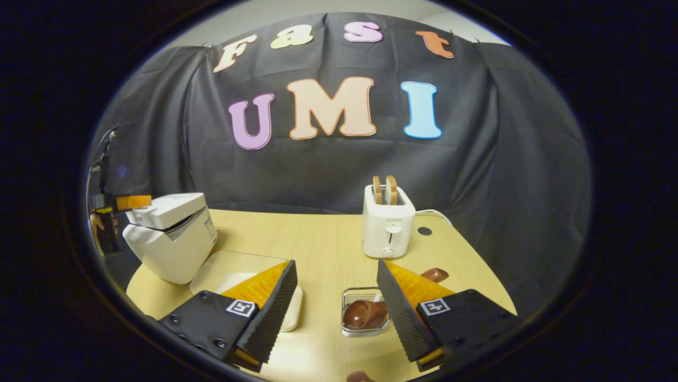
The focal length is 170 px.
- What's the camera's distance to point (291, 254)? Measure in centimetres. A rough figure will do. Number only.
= 46
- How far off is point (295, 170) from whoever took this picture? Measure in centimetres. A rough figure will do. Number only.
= 76
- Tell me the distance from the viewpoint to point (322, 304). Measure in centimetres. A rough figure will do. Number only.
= 30
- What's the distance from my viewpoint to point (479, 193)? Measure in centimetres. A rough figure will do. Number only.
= 63
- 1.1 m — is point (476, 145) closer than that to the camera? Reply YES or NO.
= YES
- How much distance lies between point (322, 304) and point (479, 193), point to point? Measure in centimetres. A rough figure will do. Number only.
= 85
